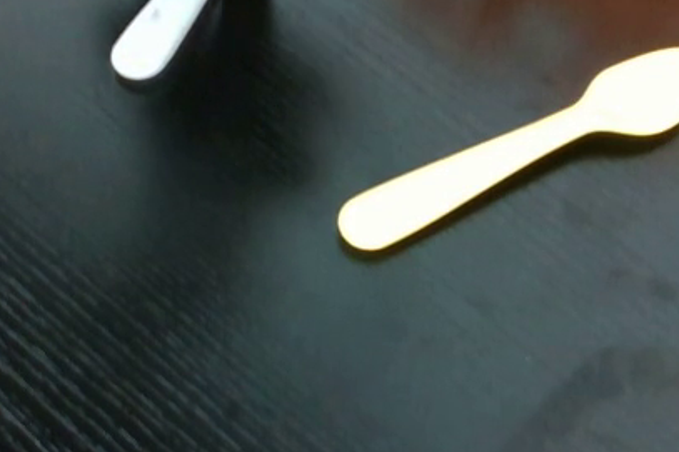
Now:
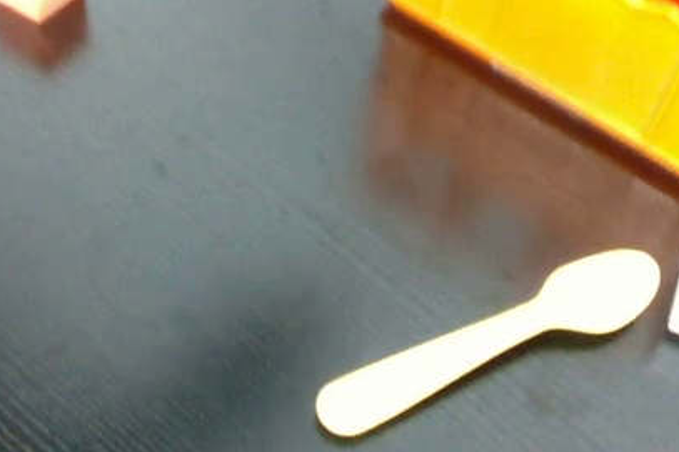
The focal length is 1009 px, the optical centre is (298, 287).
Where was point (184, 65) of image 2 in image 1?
out of view
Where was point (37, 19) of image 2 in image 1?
out of view
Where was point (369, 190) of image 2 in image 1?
out of view
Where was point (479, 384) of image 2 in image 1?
[513, 195]
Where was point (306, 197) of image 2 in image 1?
out of view
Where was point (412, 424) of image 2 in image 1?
[440, 239]
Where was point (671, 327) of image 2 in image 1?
out of view
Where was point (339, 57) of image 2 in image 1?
out of view
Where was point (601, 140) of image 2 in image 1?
out of view
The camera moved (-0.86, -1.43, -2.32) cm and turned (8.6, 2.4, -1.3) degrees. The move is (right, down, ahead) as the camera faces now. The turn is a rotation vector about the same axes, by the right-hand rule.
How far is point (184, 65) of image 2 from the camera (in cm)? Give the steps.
Match in image 1: out of view, so can't triangulate
Depth: about 50.4 cm
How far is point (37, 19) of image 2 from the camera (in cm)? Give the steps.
Match in image 1: out of view, so can't triangulate
Depth: about 51.1 cm
